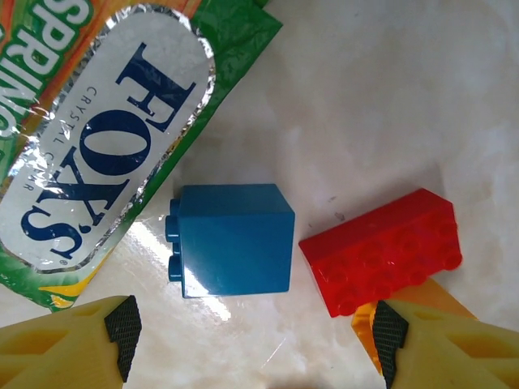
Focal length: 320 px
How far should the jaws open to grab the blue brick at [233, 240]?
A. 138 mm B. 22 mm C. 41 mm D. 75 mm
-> C
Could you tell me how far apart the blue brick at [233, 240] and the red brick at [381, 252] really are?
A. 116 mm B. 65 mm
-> B
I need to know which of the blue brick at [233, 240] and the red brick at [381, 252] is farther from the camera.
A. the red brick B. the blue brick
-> A
